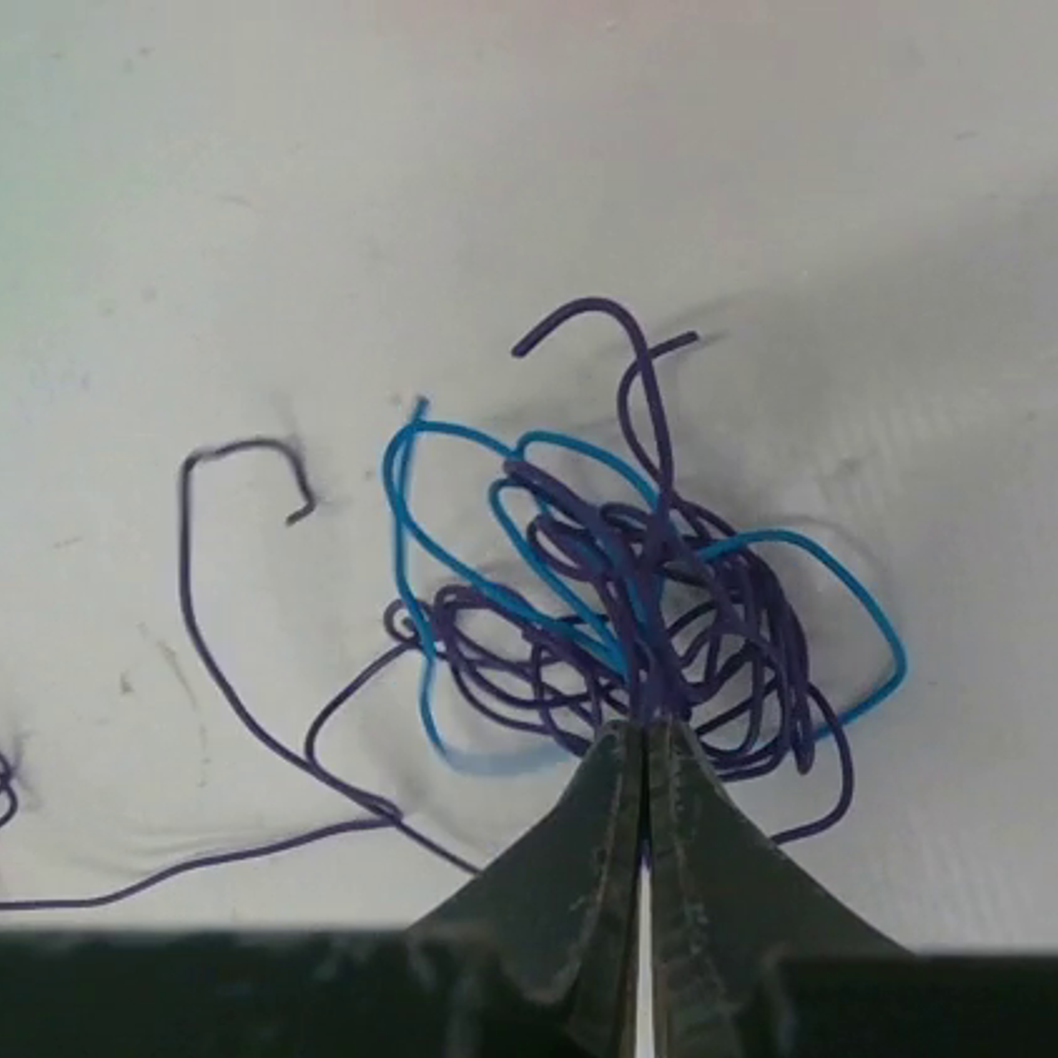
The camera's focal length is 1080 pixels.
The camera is 0.190 meters above the tabletop.
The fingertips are 0.055 meters off the tabletop.
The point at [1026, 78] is 0.000 meters above the tabletop.
